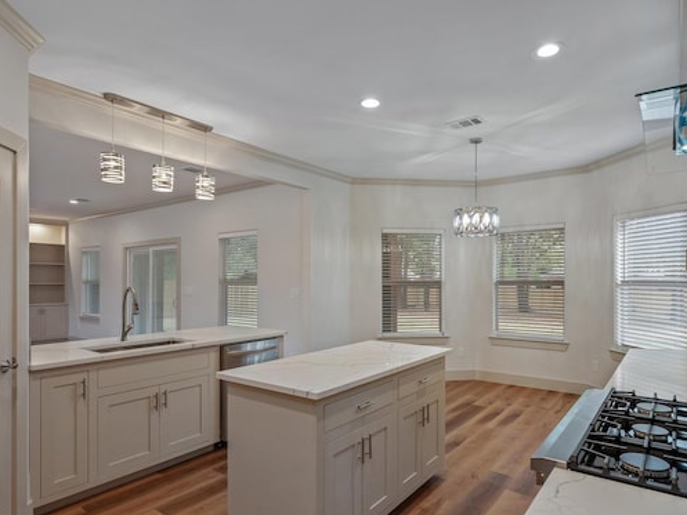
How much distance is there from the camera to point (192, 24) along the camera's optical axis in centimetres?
231

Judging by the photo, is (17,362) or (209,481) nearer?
(17,362)

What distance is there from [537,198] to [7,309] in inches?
204

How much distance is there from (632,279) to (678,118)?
3.73 meters

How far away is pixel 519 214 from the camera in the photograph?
17.7 ft

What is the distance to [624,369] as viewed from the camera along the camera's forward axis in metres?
2.20

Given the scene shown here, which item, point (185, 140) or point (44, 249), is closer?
point (185, 140)

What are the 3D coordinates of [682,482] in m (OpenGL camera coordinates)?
(0.75, -0.50, -0.91)

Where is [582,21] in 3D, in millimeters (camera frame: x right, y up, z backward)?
(1225, 1206, -2206)

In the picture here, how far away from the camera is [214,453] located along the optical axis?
11.1 ft

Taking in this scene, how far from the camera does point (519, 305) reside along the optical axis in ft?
17.7

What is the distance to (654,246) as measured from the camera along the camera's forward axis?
13.4 ft

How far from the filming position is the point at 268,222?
5.54 meters

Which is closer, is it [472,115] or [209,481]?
[209,481]

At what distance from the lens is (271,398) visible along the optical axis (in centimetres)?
208

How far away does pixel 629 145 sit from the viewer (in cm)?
415

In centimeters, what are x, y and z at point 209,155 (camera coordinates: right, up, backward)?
(-121, 92, -400)

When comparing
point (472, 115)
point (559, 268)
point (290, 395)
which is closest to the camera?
point (290, 395)

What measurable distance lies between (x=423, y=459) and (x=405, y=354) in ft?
2.18

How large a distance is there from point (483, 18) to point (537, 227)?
3.56 m

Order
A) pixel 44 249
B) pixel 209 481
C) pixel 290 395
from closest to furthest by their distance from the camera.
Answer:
pixel 290 395, pixel 209 481, pixel 44 249

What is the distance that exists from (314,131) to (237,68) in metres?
1.22

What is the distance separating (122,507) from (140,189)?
15.0 ft
